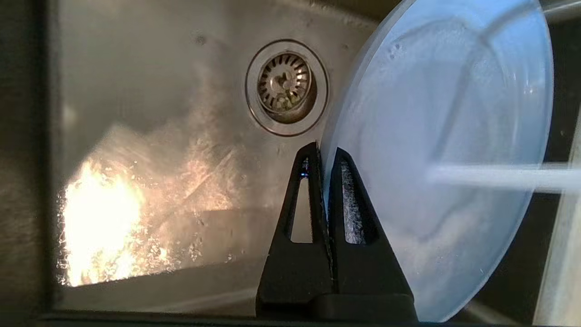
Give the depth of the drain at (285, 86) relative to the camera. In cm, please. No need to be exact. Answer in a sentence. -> The distance from the camera to the drain at (285, 86) is 38 centimetres.
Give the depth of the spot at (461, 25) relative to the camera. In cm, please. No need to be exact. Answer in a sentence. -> The distance from the camera to the spot at (461, 25) is 15 centimetres.
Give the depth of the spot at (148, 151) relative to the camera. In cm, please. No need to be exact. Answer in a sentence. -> The distance from the camera to the spot at (148, 151) is 30 centimetres.
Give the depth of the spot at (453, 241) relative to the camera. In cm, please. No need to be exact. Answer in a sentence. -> The distance from the camera to the spot at (453, 241) is 20 centimetres.
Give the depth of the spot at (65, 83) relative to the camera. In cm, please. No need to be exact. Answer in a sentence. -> The distance from the camera to the spot at (65, 83) is 26 centimetres.
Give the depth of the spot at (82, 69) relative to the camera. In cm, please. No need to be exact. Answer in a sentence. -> The distance from the camera to the spot at (82, 69) is 27 centimetres.
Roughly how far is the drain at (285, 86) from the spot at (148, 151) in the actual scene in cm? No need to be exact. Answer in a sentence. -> A straight line from the drain at (285, 86) to the spot at (148, 151) would be 18 centimetres long.
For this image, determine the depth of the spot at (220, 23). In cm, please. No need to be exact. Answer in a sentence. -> The distance between the lens and the spot at (220, 23) is 32 centimetres.
